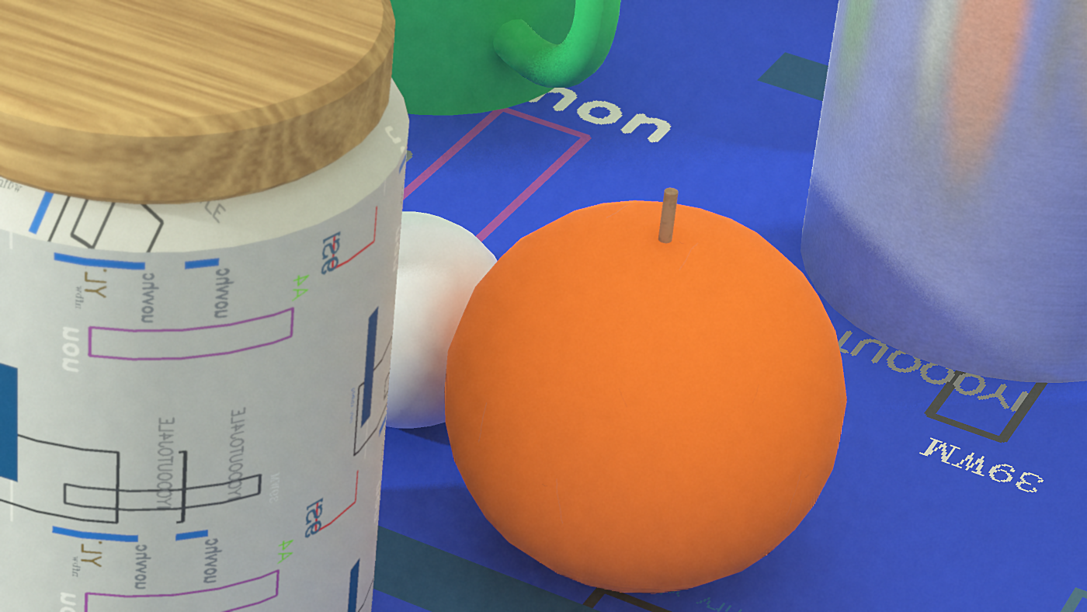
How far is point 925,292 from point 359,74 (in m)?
0.210

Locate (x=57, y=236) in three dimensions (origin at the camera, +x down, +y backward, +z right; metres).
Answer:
(-0.010, -0.471, -0.073)

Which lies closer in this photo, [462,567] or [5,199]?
[5,199]

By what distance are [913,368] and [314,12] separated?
21.2cm

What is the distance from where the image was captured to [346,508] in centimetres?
52.4

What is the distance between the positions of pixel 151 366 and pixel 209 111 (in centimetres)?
4.2

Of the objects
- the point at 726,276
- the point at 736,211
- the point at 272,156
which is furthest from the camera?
the point at 736,211

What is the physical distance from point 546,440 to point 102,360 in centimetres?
10.2

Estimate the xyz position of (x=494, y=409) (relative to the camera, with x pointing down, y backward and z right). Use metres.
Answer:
(0.018, -0.563, -0.009)

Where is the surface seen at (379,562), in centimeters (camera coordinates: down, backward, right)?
(4.8, -59.4, -3.1)

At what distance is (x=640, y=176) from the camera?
0.721 meters

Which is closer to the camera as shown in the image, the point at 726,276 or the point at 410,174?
the point at 726,276

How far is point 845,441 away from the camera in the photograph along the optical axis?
2.102ft

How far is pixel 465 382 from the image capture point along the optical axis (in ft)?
1.873

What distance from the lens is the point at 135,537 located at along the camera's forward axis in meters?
0.500

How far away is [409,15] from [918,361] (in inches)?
5.71

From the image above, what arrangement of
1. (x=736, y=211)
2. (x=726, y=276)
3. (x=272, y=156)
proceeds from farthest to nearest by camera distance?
(x=736, y=211) > (x=726, y=276) > (x=272, y=156)

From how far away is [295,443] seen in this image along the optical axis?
503 millimetres

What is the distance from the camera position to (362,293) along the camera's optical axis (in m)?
0.501

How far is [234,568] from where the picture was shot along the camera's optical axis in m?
0.510

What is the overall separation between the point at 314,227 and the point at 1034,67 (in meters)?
0.198

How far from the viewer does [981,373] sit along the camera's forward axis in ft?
2.182
